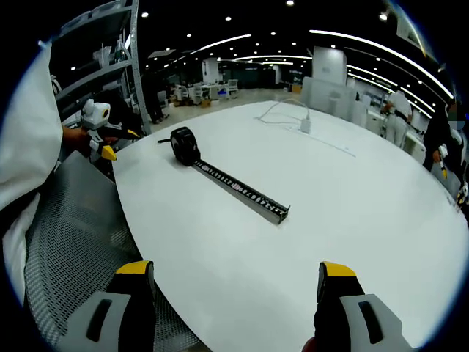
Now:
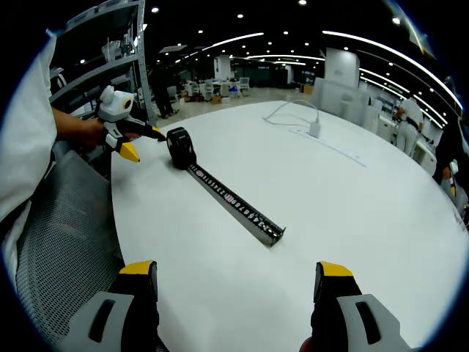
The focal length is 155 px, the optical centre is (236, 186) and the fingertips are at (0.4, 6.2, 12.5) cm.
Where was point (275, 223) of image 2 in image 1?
[280, 203]
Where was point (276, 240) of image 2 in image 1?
[283, 218]
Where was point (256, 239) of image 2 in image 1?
[264, 219]
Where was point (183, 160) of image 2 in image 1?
[188, 157]
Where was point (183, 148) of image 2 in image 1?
[188, 146]
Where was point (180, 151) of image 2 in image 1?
[185, 149]
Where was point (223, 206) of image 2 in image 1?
[230, 194]
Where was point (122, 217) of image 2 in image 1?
[132, 211]
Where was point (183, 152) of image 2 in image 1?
[188, 150]
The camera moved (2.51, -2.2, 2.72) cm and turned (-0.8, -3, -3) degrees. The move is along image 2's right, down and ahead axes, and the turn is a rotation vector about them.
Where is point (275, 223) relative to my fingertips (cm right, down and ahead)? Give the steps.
In image 1: (280, 203)
Lens distortion: too large to triangulate
Estimated depth ≈ 21.0 cm
Right of the camera ≈ 5.5 cm
Down from the camera ≈ 5.3 cm
From the fingertips = (right, down, depth) − fingertips = (5.5, 5.3, 21.0) − (0.4, 6.2, 12.5) = (5.1, -0.9, 8.5) cm
Between the fingers? no
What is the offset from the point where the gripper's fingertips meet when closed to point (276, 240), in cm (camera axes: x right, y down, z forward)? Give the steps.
In image 1: (283, 218)
Lens distortion: too large to triangulate
Estimated depth ≈ 18.9 cm
Right of the camera ≈ 5.2 cm
Down from the camera ≈ 7.1 cm
From the fingertips = (right, down, depth) − fingertips = (5.2, 7.1, 18.9) − (0.4, 6.2, 12.5) = (4.8, 0.9, 6.4) cm
Between the fingers? no
